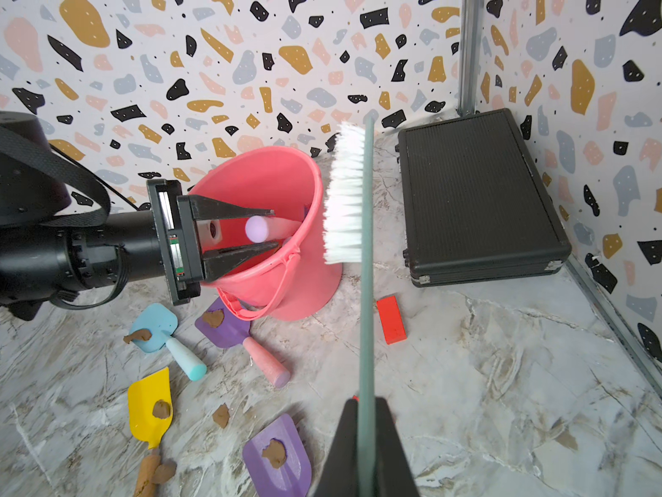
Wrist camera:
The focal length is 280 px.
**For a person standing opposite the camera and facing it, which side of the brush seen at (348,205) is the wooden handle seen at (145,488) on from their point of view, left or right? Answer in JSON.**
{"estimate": "right"}

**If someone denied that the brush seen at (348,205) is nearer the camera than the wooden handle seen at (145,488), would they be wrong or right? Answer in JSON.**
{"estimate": "wrong"}

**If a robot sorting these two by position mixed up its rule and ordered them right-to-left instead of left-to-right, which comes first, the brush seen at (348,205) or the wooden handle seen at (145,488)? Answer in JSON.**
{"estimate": "the brush"}

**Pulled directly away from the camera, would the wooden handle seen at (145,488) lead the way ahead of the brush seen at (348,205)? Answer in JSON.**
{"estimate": "yes"}

